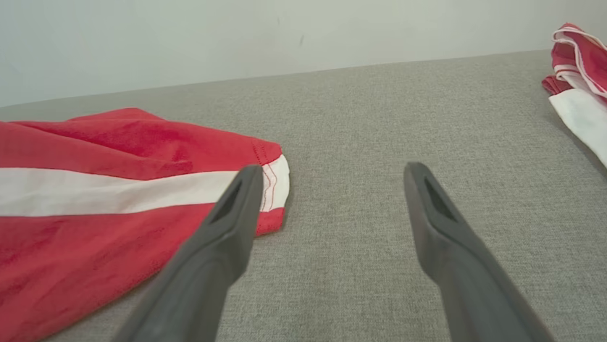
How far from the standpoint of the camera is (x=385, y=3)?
1.801ft

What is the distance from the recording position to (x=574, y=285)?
0.16 meters

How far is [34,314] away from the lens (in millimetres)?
199

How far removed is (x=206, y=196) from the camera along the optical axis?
231 mm

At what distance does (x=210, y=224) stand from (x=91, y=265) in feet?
0.49

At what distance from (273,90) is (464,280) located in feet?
1.19

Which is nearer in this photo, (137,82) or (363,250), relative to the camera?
(363,250)

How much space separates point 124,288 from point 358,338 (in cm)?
13.2

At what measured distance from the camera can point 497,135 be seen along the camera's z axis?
255mm

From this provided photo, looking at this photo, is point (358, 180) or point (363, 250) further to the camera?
point (358, 180)

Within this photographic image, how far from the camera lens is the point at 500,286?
0.214 ft

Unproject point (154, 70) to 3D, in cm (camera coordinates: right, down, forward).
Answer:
(-27.1, -18.6, 68.5)

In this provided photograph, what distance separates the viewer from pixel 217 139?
26.1 centimetres

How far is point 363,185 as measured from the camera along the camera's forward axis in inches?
9.45

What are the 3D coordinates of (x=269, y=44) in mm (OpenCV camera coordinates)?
(-56, -219, 620)

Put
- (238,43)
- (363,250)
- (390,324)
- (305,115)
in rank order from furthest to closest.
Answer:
(238,43)
(305,115)
(363,250)
(390,324)

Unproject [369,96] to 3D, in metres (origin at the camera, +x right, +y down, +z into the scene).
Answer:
(0.066, -0.075, 0.347)

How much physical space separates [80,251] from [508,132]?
0.968 feet

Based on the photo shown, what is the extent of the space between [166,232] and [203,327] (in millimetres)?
157

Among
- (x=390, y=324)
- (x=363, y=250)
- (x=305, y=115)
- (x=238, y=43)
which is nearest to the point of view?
(x=390, y=324)

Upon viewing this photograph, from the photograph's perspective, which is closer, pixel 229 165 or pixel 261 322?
pixel 261 322

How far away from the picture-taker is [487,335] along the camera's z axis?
60 mm

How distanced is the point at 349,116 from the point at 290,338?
20.1 cm
